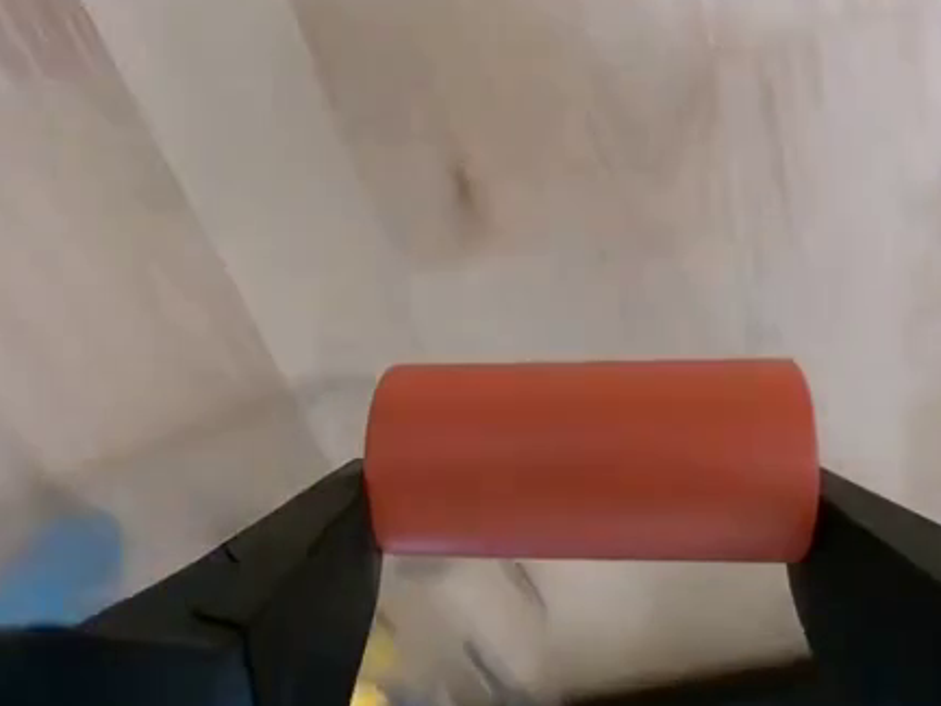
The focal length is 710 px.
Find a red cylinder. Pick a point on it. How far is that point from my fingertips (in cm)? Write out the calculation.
Where the fingertips would meet: pixel (590, 488), depth ≈ 10.9 cm
Red cylinder: pixel (590, 461), depth ≈ 8.8 cm
Ahead = object depth - fingertip depth = 8.8 - 10.9 = -2.1 cm
Right of the fingertips ≈ -0.2 cm
Down from the fingertips ≈ -0.7 cm
Distance = √(ahead² + right² + down²) = √((-2.1)² + (-0.2)² + (-0.7)²) = 2.2 cm
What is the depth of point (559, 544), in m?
0.094
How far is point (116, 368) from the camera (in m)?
0.218
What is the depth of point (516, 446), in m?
0.090
